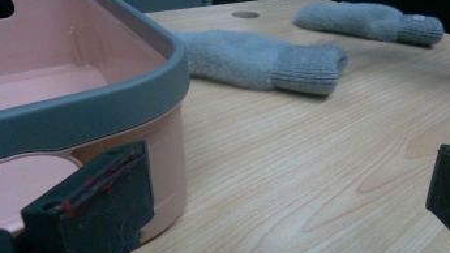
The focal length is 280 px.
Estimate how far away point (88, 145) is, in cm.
8.9
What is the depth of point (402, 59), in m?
0.376
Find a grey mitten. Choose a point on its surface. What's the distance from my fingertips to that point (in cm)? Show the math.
Where the fingertips would meet: pixel (287, 162), depth ≈ 11.4 cm
Grey mitten: pixel (372, 21), depth ≈ 42.1 cm
Forward = object depth − fingertip depth = 42.1 − 11.4 = 30.7 cm
Right of the fingertips ≈ 15.3 cm
Down from the fingertips ≈ -19.0 cm
Straight-line distance = √(forward² + right² + down²) = √(30.7² + 15.3² + (-19.0)²) = 39.2 cm
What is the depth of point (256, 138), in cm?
22.1
